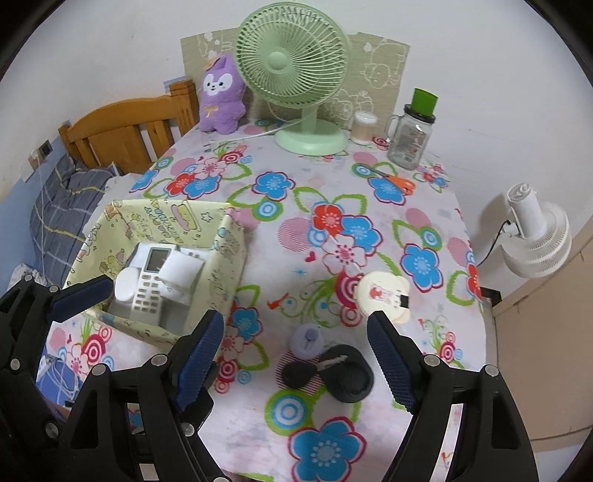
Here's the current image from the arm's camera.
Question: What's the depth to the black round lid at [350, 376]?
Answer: About 22.0 cm.

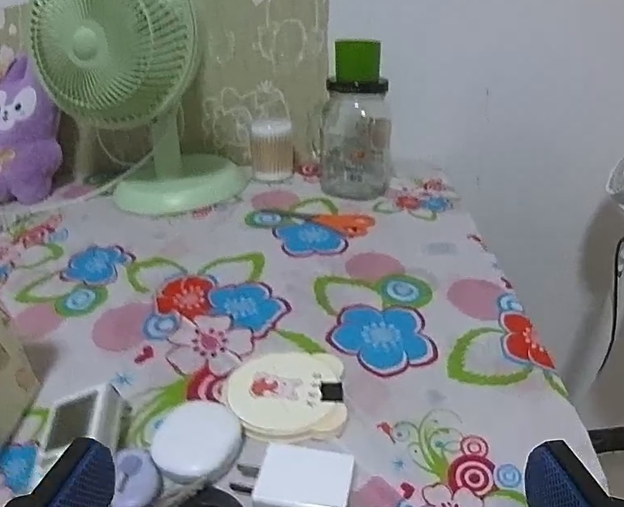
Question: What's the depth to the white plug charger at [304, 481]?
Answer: About 22.0 cm.

